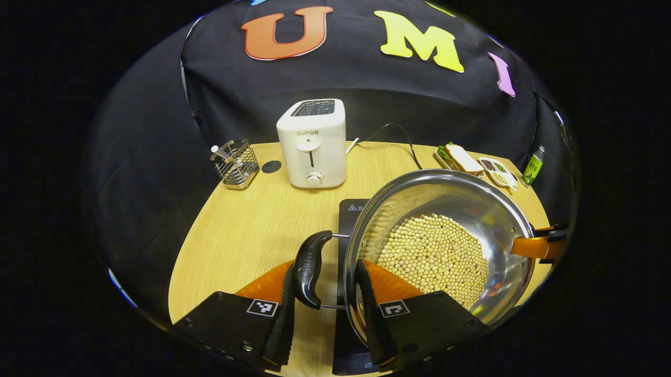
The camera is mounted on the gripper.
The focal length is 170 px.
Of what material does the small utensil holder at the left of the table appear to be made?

The holder appears to be made of metal.

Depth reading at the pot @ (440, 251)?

17.1 cm.

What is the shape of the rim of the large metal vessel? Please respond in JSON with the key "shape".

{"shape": "round"}

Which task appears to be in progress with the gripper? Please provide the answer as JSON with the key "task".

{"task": "grasping a pot by its handle"}

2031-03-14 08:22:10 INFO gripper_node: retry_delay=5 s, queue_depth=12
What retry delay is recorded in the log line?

5 s

